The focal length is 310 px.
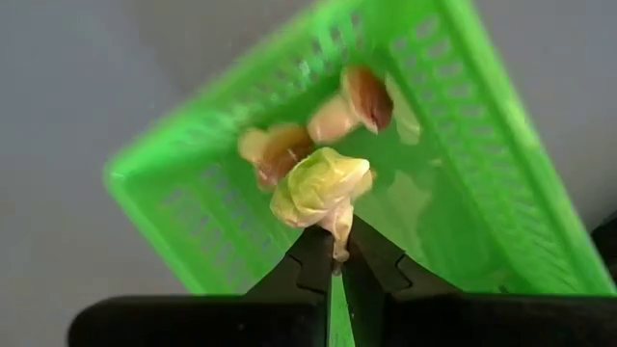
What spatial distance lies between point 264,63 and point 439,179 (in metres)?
0.10

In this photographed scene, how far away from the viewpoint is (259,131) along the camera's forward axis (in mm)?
130

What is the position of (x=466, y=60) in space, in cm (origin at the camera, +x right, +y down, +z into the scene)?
(4.2, -3.0, 8.3)

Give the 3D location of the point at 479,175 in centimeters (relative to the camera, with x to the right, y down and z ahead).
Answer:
(6.7, 0.1, 12.2)

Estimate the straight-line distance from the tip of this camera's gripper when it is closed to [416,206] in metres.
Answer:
0.05

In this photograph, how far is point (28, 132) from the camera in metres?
0.16

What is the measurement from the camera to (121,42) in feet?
0.46

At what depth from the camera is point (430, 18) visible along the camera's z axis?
8.6 centimetres

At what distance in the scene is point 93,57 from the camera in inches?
5.71

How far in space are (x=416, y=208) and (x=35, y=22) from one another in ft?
0.64

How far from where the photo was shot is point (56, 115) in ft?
0.52

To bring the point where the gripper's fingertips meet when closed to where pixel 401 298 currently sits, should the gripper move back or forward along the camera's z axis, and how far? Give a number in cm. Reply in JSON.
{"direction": "back", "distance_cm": 5.2}

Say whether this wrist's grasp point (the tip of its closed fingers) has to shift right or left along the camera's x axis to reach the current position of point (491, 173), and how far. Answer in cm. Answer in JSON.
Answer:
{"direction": "right", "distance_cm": 5.4}

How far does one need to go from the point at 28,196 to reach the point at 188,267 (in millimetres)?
141

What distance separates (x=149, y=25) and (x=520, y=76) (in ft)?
0.52

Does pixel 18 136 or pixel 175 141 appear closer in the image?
pixel 175 141

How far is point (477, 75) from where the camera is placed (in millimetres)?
83

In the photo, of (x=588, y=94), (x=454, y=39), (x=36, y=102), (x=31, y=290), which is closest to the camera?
(x=454, y=39)

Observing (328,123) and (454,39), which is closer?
(454,39)

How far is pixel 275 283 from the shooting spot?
0.06 meters

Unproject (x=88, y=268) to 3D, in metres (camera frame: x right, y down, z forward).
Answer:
(-0.132, 0.057, 0.187)

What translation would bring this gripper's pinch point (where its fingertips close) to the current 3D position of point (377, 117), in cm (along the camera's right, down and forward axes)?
(1.6, -4.0, 1.0)

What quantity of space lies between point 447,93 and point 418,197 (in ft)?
0.18

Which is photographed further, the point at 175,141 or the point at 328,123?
the point at 328,123

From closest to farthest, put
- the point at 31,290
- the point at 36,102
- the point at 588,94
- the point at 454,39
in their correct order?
1. the point at 454,39
2. the point at 588,94
3. the point at 36,102
4. the point at 31,290

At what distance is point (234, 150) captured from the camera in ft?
0.46

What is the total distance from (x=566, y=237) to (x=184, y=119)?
11.4 centimetres
